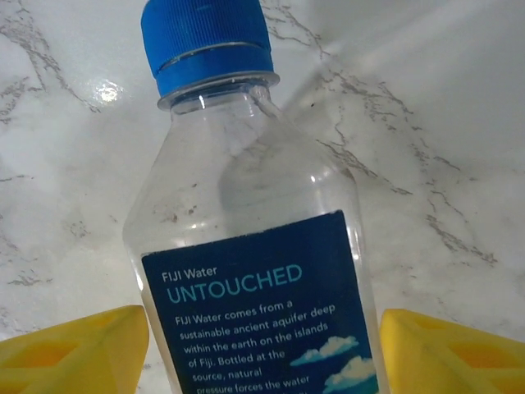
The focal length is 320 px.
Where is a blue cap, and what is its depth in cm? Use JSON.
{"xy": [179, 28], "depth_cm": 6.5}
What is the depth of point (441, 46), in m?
0.105
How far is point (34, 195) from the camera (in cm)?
11.8
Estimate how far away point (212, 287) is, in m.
0.060
